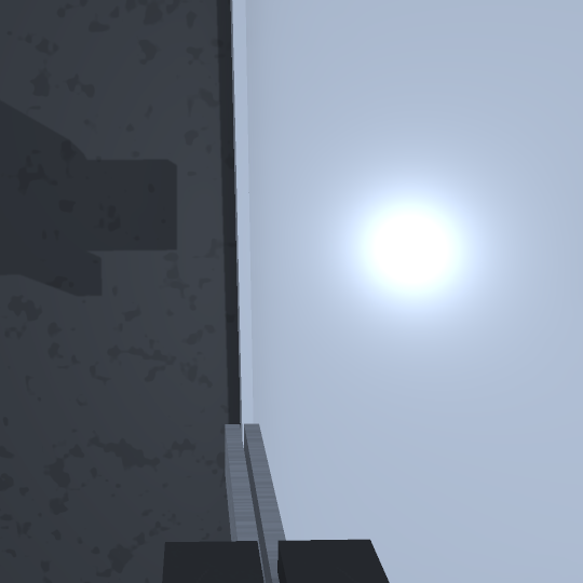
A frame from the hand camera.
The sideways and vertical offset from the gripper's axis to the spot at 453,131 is 7.6 centimeters to the right and 7.0 centimeters up.
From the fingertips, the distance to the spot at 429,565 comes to 15.8 centimeters.
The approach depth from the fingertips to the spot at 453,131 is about 9.0 centimeters.
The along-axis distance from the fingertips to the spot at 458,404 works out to 9.4 centimeters.
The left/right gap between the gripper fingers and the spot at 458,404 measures 8.6 centimeters to the right.
